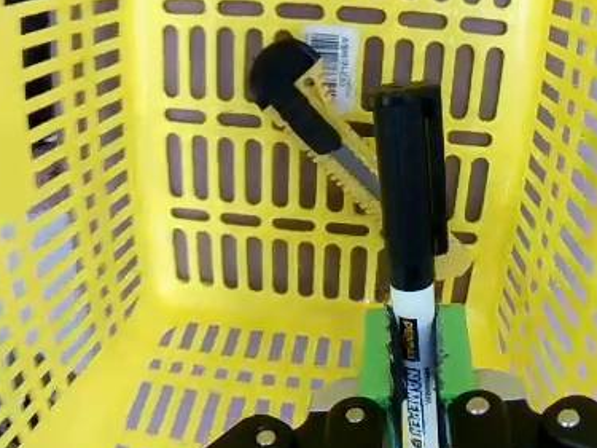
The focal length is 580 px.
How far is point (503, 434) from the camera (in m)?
0.09
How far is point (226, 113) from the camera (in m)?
0.27
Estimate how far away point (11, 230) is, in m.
0.18
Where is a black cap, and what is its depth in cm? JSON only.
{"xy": [408, 110], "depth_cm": 12.3}
